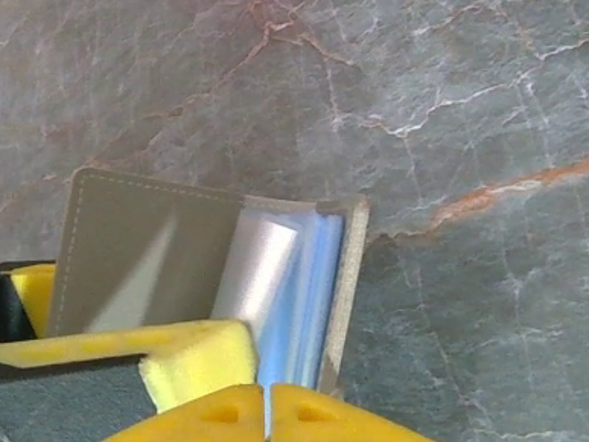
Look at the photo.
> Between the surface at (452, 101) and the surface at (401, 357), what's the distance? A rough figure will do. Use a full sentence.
In the real scene, the surface at (452, 101) and the surface at (401, 357) are separated by 8 cm, point to point.
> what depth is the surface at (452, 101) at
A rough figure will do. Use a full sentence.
Seen from the camera, the surface at (452, 101) lies at a depth of 17 cm.
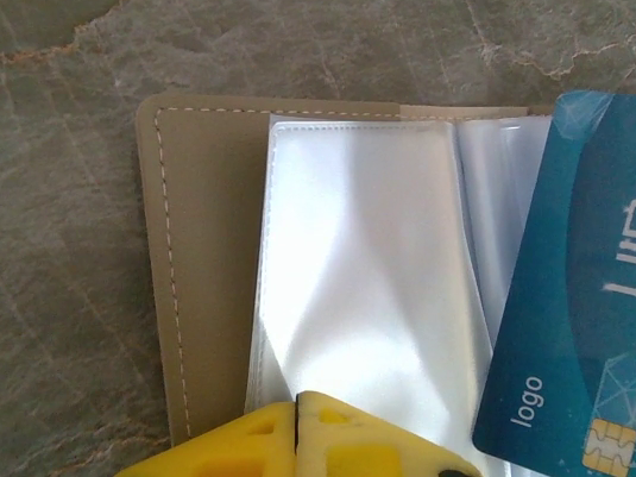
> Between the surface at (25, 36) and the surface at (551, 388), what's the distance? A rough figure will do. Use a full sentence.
In the real scene, the surface at (25, 36) and the surface at (551, 388) are separated by 13 cm, point to point.
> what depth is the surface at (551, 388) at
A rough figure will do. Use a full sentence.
Seen from the camera, the surface at (551, 388) lies at a depth of 10 cm.
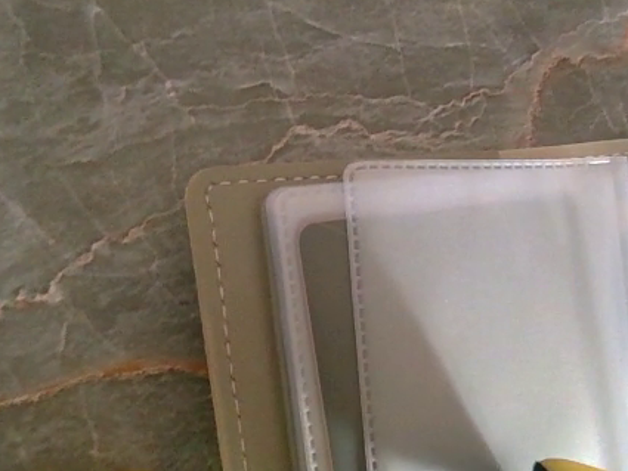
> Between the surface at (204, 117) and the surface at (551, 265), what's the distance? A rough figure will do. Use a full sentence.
In the real scene, the surface at (204, 117) and the surface at (551, 265) are separated by 7 cm, point to point.
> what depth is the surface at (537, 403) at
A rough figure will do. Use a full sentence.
Seen from the camera, the surface at (537, 403) lies at a depth of 10 cm.
